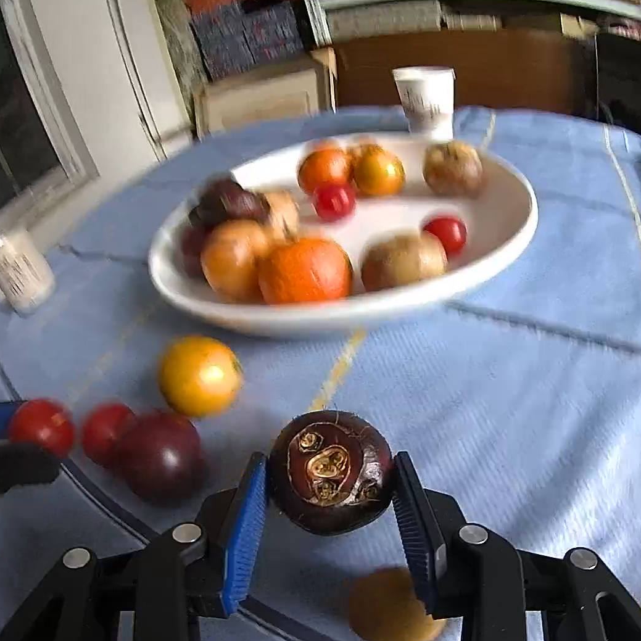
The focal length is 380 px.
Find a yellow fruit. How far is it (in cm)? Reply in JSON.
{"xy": [200, 376], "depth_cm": 15.5}
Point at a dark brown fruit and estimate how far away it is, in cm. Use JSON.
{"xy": [330, 481], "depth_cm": 10.7}
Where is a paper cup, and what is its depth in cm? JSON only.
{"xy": [423, 86], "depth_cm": 33.0}
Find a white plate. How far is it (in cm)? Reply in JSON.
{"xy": [502, 219], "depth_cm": 20.6}
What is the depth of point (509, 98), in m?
0.852
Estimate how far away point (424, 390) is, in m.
0.162
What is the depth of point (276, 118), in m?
1.179
